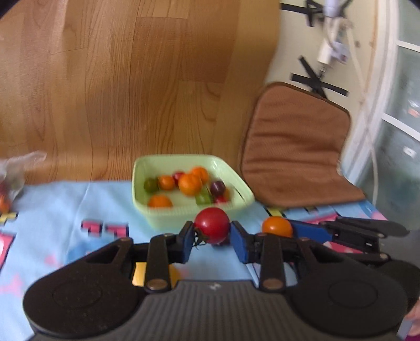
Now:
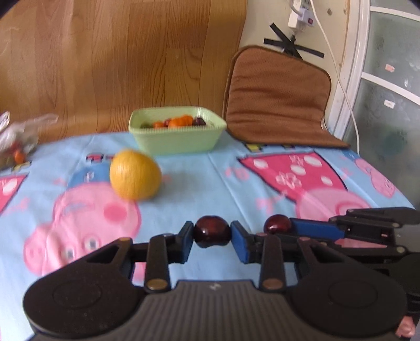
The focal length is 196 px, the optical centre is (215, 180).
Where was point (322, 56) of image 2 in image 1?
[346, 94]
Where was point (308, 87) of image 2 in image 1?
[329, 130]
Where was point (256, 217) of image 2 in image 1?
hidden
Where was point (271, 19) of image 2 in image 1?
[301, 50]
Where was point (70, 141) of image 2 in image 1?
[61, 188]
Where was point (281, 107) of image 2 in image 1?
[300, 153]
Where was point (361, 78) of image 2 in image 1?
[381, 119]
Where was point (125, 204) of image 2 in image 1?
hidden
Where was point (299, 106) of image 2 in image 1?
[318, 150]
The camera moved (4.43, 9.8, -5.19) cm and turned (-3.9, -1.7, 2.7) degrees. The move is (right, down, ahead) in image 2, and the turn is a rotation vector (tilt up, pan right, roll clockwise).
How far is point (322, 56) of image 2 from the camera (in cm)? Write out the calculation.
In image 1: (346, 94)
Lens distortion: too large to triangulate
Estimated depth: about 46.9 cm
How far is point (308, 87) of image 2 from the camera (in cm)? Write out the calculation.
In image 1: (329, 130)
Lens distortion: too large to triangulate
Estimated depth: about 50.6 cm
